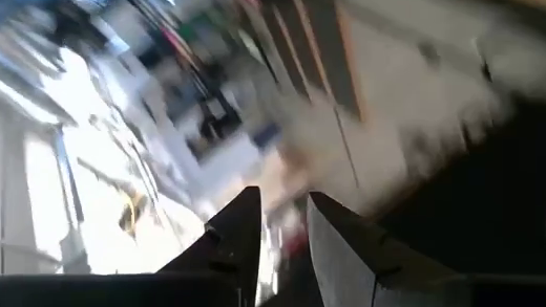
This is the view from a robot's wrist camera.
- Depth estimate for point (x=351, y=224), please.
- Estimated at 8.1 centimetres.
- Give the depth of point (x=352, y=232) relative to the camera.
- 7.8 centimetres or so.
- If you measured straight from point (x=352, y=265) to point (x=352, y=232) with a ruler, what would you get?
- Roughly 0.7 centimetres in a straight line.
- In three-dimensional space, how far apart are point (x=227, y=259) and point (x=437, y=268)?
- roughly 3.8 centimetres
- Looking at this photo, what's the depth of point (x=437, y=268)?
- Roughly 6.3 centimetres from the viewpoint.
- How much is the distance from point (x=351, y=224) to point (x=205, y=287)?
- Around 5.0 centimetres, point to point.
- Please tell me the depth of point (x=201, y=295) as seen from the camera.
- Maybe 3.6 centimetres.
